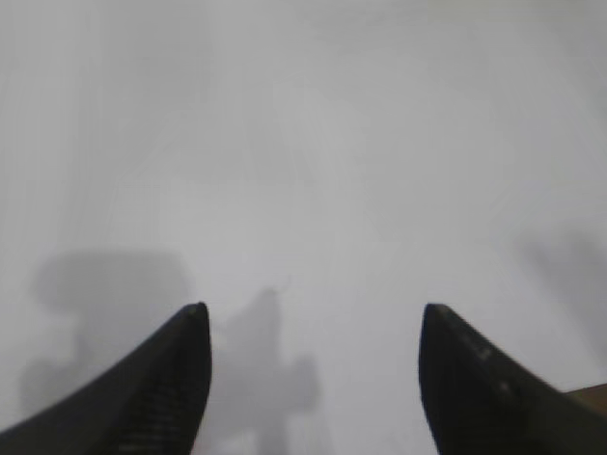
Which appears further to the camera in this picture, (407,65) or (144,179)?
(407,65)

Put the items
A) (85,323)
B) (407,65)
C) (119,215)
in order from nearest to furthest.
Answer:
1. (85,323)
2. (119,215)
3. (407,65)

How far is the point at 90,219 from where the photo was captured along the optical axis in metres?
0.29

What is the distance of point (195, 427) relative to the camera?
0.11 metres

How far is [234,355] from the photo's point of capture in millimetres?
258

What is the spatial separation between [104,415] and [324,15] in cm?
35.4

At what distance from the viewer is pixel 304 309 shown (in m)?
0.27

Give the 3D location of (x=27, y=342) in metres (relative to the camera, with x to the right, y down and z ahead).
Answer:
(-0.145, 0.061, 0.255)

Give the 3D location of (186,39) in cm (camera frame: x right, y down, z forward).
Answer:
(-8.6, -13.9, 34.8)

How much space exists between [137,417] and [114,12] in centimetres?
35.9

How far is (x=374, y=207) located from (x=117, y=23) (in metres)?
0.24

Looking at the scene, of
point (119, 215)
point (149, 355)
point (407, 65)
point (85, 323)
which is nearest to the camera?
point (149, 355)

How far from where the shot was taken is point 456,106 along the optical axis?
1.100 ft

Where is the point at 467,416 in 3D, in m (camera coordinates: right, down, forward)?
(0.031, 0.035, 0.091)

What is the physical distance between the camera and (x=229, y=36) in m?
0.35

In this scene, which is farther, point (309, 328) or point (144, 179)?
point (144, 179)

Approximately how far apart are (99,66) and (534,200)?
0.31m

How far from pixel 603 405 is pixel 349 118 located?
22.3cm

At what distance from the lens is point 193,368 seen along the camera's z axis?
0.10 m

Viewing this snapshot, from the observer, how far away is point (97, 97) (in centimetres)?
32.2

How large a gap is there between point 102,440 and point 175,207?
9.27 inches

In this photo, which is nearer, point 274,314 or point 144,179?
point 274,314

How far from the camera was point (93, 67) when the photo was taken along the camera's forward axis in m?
0.33
